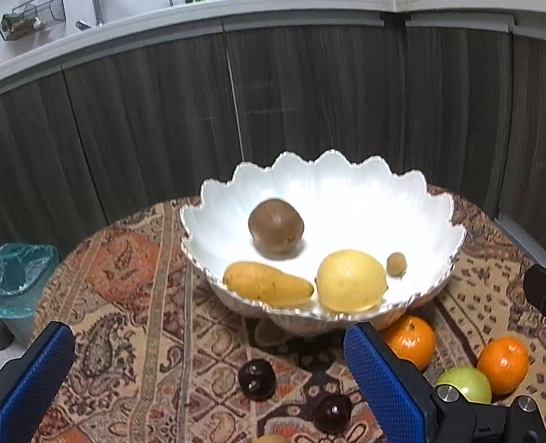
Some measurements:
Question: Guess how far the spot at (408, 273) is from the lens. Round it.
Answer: 31 centimeters

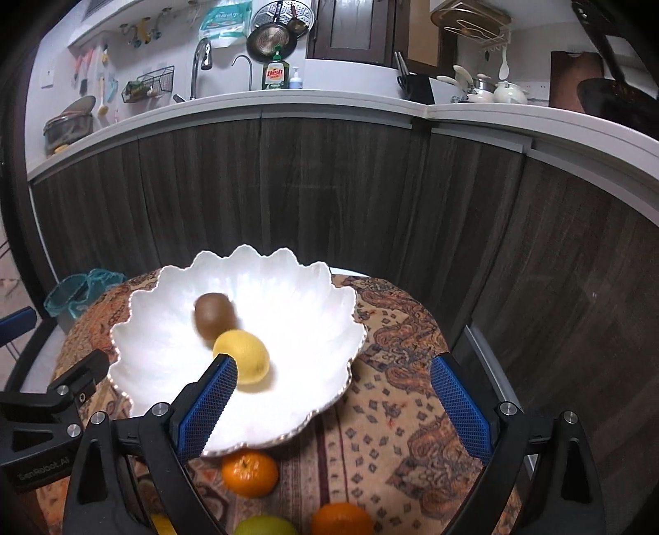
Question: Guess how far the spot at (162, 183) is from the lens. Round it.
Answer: 59 centimeters

